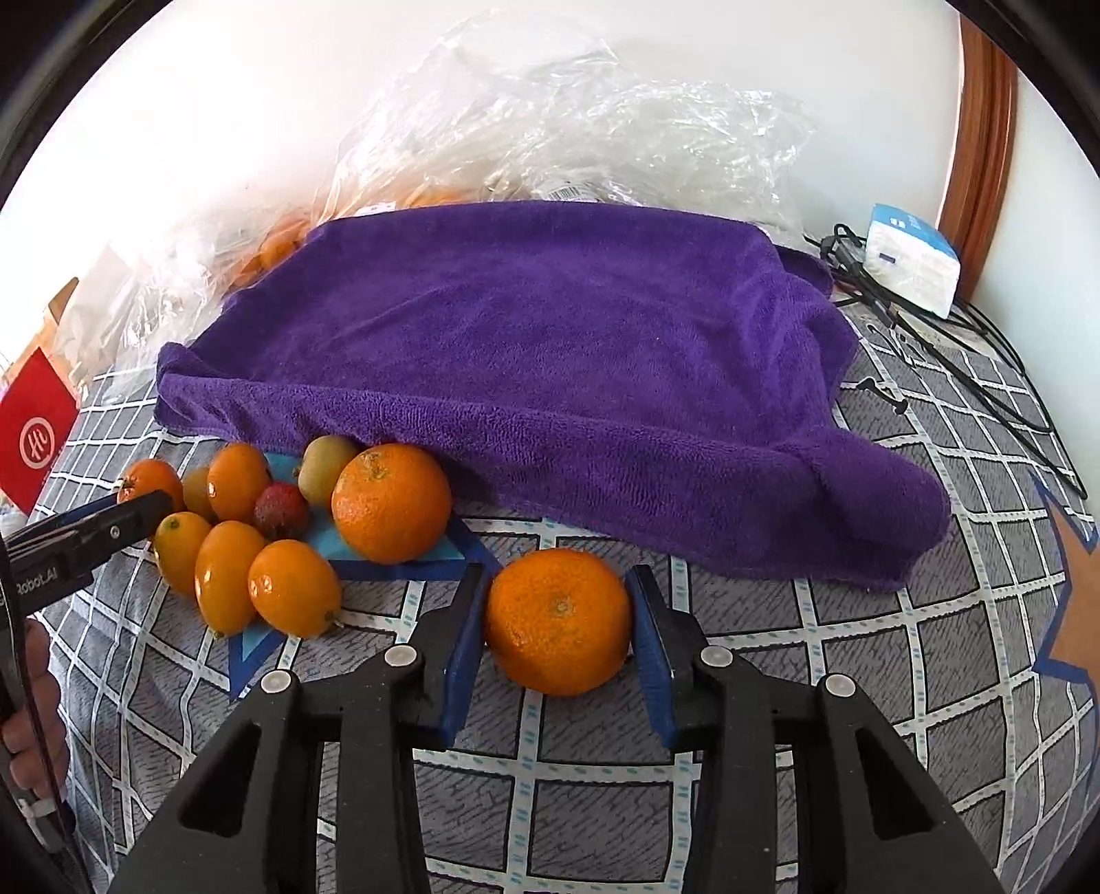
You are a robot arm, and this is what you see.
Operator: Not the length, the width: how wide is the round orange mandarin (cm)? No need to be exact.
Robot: 3 cm
